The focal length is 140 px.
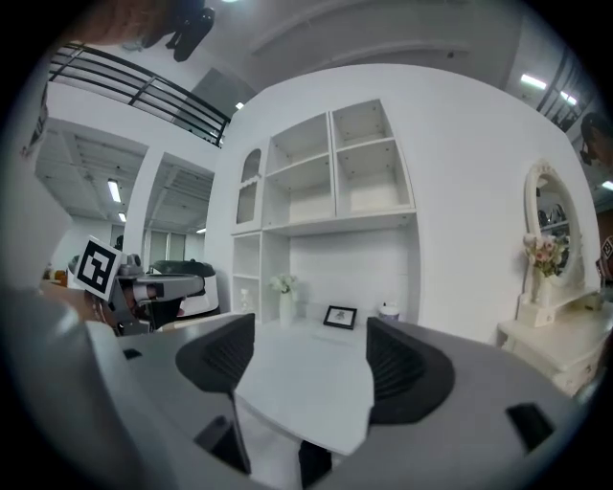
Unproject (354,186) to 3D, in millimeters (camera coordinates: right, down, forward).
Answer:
(264, -339, 761)

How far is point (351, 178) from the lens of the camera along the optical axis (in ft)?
2.523

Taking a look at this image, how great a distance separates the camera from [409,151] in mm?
546

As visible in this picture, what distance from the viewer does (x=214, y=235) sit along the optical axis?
4.899 ft

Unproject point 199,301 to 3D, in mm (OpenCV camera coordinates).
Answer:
(-858, 443, 944)

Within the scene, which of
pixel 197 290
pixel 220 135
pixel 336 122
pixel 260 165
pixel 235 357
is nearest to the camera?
pixel 235 357

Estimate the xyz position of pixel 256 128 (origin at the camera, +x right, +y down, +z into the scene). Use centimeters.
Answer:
(-60.2, -136.3, 134.9)

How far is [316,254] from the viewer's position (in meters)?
0.849

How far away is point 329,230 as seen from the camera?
0.730 metres

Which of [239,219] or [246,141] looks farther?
[246,141]

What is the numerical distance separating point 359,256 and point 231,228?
795 mm

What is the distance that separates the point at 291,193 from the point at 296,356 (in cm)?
93.0

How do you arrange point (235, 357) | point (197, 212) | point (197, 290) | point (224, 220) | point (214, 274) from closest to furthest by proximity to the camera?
point (235, 357) → point (197, 290) → point (214, 274) → point (224, 220) → point (197, 212)

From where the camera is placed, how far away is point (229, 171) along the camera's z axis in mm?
1498

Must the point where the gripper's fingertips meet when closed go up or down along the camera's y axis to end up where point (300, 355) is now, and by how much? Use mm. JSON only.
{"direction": "down", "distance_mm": 341}

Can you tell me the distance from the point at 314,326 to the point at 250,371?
401 mm

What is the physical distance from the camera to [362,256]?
2.365 ft

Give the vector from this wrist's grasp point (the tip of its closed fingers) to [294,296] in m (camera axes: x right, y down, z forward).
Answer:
(-0.081, 0.268, 0.787)

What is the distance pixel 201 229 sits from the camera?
15.772 feet

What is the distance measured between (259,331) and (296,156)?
1.155 meters

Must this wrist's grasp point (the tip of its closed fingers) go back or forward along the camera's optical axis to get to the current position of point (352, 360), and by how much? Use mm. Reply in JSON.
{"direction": "forward", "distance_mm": 296}

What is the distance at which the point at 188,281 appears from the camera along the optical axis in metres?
0.180

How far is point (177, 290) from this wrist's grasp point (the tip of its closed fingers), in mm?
191

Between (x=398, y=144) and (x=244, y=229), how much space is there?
0.856m

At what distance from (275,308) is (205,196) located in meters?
3.028

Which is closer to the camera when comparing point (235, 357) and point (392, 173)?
point (235, 357)

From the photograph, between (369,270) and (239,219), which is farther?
(239,219)
